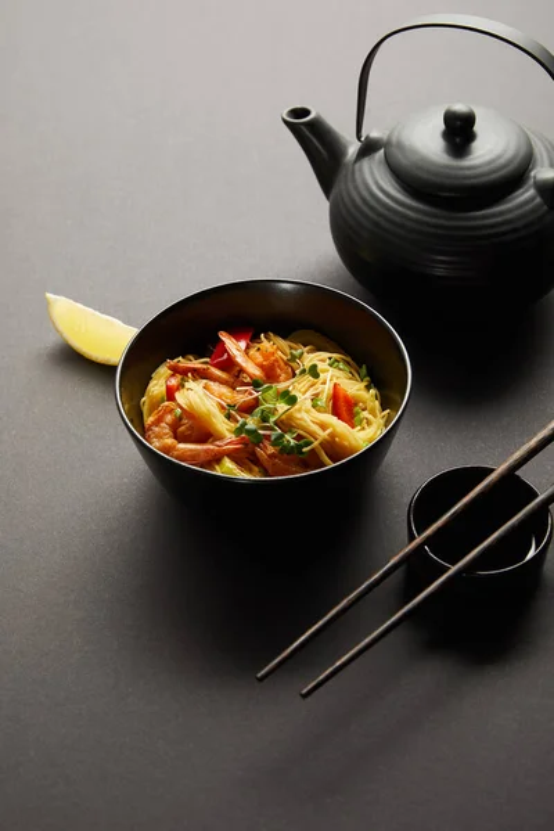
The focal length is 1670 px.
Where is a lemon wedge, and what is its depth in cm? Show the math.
Location: (89, 330)
Edges: (46, 301), (122, 351)
Apparent span = √((122 - 46)² + (351 - 301)²) = 91 px
Real span ≈ 5.2 cm
Distance = focal length · real span / apparent span = 1670 · 5.2 / 91 = 95.4 cm
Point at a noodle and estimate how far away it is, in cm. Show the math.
Location: (263, 412)
Edges: (144, 412), (380, 400)
Apparent span = √((380 - 144)² + (412 - 400)²) = 236 px
Real span ≈ 11.9 cm
Distance = focal length · real span / apparent span = 1670 · 11.9 / 236 = 84.2 cm
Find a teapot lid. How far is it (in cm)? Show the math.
Location: (459, 153)
Edges: (385, 148), (532, 155)
Apparent span = √((532 - 385)² + (155 - 148)²) = 147 px
Real span ≈ 8.0 cm
Distance = focal length · real span / apparent span = 1670 · 8.0 / 147 = 90.9 cm
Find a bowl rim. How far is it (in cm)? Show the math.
Location: (259, 284)
Edges: (115, 387), (409, 356)
Apparent span = √((409 - 115)² + (387 - 356)²) = 296 px
Real span ≈ 15.8 cm
Distance = focal length · real span / apparent span = 1670 · 15.8 / 296 = 89.1 cm
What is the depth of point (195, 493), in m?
0.808
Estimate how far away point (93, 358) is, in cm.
95.5
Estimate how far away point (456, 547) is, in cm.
82.7
